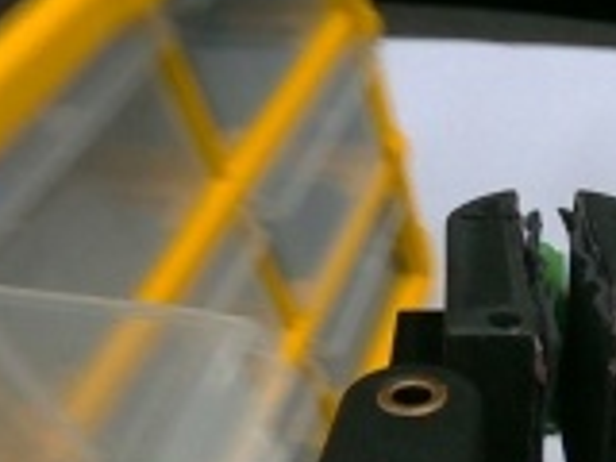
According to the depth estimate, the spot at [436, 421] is 0.068 meters from the camera.
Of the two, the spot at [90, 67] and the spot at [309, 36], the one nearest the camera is the spot at [90, 67].
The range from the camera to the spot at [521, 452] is 0.077 meters.
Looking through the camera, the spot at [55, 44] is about 0.251 meters away.
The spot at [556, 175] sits 0.596 meters from the camera.
